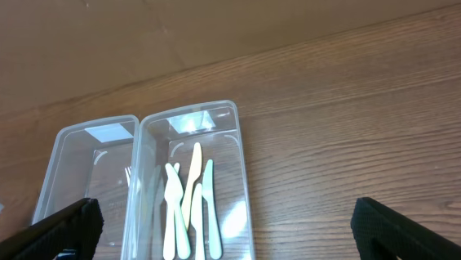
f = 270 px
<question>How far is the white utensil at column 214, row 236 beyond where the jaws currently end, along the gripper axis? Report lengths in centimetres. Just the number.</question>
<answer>25.0</answer>
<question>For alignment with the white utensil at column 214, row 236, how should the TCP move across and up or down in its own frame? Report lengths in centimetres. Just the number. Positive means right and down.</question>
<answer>[-1.8, 31.0]</answer>
